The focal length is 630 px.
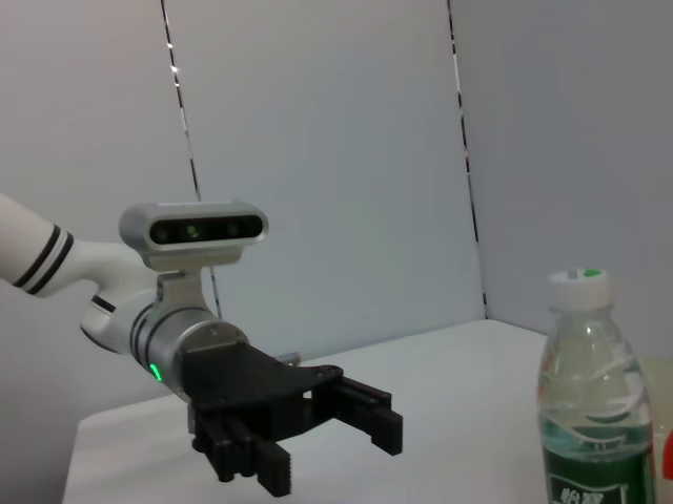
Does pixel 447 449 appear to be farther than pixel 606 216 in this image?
No

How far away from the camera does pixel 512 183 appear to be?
2.835ft

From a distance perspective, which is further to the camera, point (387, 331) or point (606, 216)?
point (387, 331)

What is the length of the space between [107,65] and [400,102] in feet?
1.29

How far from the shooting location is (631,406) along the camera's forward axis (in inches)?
13.38

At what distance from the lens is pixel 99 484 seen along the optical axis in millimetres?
597

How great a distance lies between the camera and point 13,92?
0.76 m

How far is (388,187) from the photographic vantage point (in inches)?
36.41

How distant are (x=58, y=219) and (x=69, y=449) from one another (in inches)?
11.48

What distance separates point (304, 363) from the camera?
89.7 cm

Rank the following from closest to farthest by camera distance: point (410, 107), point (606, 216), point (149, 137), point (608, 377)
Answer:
point (608, 377) → point (606, 216) → point (149, 137) → point (410, 107)

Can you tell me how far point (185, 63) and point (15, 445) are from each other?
1.726 feet

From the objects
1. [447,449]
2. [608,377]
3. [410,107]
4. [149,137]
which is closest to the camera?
[608,377]

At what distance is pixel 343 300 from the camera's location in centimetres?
92.2

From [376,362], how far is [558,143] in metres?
0.36

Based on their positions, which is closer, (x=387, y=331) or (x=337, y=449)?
(x=337, y=449)

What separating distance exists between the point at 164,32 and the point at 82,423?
497 millimetres

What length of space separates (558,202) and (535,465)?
1.224 feet

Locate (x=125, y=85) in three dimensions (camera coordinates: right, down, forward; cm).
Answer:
(-27.1, -21.0, 80.0)

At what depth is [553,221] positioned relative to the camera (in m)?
0.80

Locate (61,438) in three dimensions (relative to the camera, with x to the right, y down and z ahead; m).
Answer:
(-0.356, 0.234, 0.812)

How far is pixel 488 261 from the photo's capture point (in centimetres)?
95.9

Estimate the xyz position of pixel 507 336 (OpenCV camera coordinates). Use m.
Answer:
(0.225, 0.114, 0.877)
